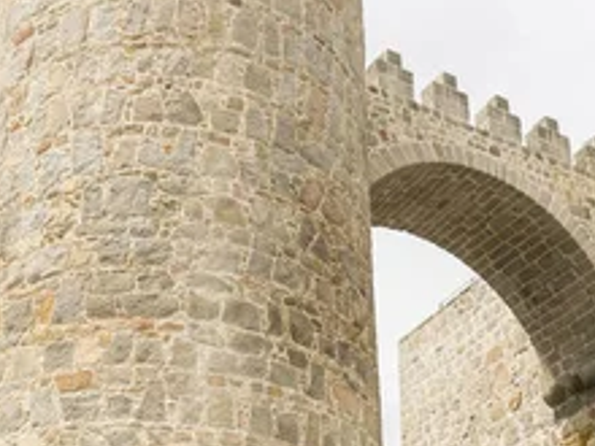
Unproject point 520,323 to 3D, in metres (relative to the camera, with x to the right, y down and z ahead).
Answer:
(2.61, 1.17, 14.66)

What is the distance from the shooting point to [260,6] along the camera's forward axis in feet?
33.1

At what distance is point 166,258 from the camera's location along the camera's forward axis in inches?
338

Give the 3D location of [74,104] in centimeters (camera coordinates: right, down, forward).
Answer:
(-165, -87, 945)

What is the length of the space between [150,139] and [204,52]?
913 millimetres

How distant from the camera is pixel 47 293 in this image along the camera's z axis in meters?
8.58

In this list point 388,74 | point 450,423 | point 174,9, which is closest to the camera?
point 174,9

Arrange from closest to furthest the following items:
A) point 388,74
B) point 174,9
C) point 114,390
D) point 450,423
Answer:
point 114,390
point 174,9
point 388,74
point 450,423

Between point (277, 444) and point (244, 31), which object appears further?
point (244, 31)

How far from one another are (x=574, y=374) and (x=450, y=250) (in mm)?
2014

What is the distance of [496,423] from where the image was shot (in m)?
15.4

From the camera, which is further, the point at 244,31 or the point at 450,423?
the point at 450,423

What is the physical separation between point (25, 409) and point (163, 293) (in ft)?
3.88

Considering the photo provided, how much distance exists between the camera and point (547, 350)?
46.5ft

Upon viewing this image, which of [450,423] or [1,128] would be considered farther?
[450,423]

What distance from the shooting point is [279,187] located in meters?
9.22

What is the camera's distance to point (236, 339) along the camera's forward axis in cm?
833

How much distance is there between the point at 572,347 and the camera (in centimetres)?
1392

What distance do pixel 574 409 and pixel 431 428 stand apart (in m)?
3.09

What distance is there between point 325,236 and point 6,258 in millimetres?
2311

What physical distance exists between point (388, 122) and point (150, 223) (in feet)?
16.3

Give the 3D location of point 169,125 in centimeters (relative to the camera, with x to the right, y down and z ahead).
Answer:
(-93, -70, 919)

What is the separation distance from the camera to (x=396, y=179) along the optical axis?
1350cm
